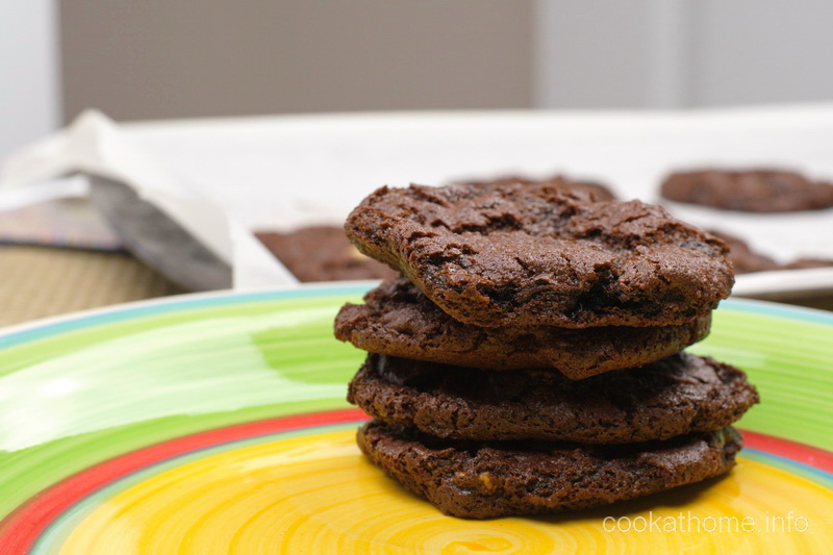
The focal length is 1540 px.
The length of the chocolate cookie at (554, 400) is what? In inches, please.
2.9 inches.
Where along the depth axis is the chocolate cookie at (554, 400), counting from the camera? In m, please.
0.276 metres.
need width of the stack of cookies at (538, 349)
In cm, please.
7.5 centimetres.
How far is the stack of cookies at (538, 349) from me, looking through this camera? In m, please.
0.268 metres.
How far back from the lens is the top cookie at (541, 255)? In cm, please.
26.3 centimetres.
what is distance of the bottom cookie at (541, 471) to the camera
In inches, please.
10.7 inches.
